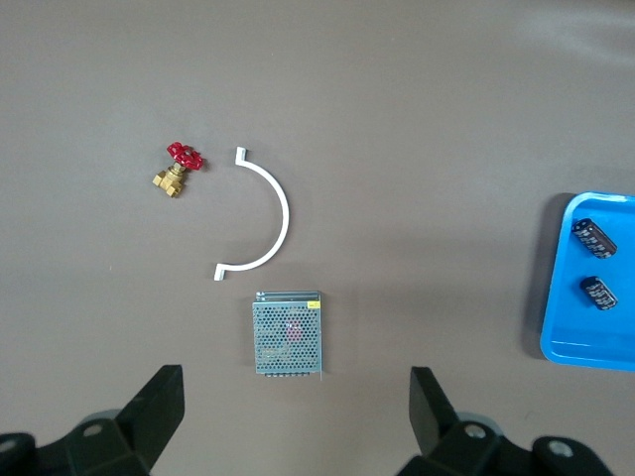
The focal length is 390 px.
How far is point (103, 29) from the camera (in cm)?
54.7
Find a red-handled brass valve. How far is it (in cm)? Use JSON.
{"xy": [169, 178], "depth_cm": 54.8}
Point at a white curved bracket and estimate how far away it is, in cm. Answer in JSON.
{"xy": [241, 153], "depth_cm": 55.0}
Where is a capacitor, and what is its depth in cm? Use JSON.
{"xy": [593, 238], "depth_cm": 55.6}
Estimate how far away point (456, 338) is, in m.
0.607
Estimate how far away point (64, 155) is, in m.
0.565
